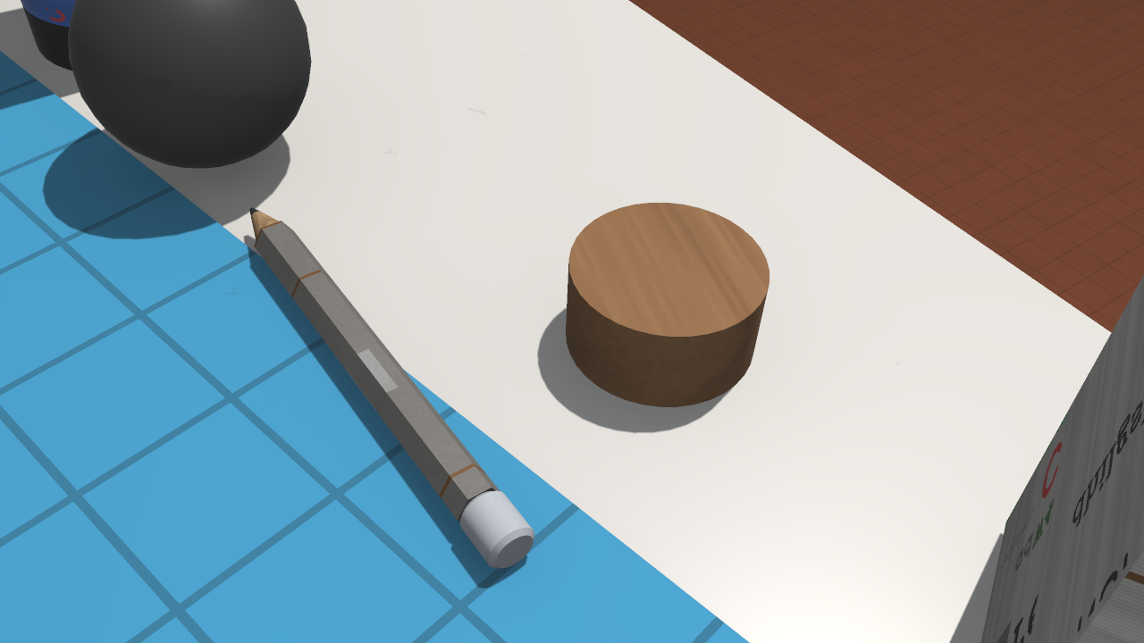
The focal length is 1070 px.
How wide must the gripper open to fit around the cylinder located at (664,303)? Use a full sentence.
The cylinder located at (664,303) has a width of 41 millimetres.
